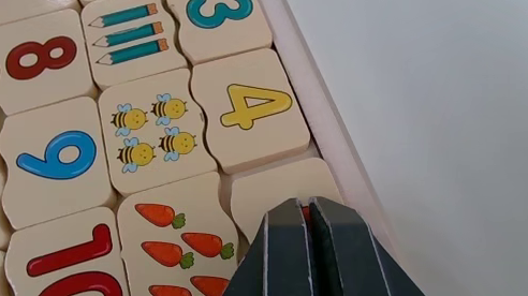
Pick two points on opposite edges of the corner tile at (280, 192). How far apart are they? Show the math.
Actual size ≈ 2.8 cm
Edges: (232, 214), (329, 172)
Apparent size = √((329 − 232)² + (214 − 172)²) = 106 px
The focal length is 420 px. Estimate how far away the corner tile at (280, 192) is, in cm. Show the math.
Distance = focal length × actual size ÷ apparent size = 420 × 2.8 ÷ 106 = 11.1 cm
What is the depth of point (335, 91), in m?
0.126
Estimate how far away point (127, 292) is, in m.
0.100
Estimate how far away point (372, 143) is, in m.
0.119
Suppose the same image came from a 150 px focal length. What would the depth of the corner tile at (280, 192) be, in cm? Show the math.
Distance = focal length × actual size ÷ apparent size = 150 × 2.8 ÷ 106 = 4.0 cm
